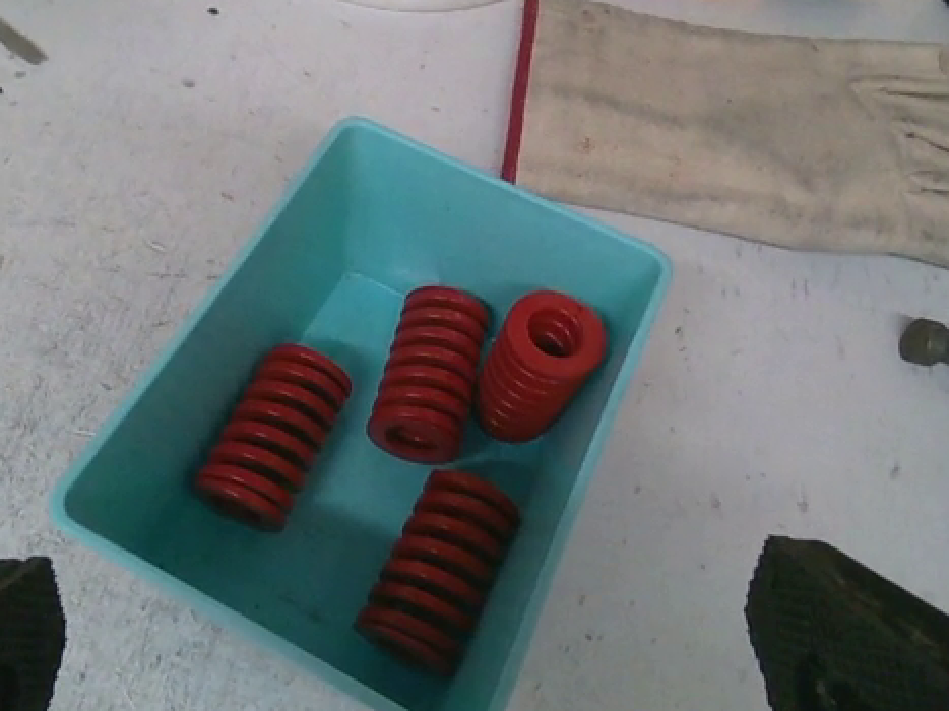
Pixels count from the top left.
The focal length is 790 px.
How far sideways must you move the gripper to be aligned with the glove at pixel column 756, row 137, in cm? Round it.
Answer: 15 cm right
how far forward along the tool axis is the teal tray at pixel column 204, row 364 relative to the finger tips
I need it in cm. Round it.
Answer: 11 cm
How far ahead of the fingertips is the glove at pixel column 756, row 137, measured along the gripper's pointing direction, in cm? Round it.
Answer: 26 cm
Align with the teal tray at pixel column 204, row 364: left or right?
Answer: left
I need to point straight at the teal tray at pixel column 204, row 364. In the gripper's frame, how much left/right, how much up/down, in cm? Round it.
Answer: 5 cm left, 4 cm down
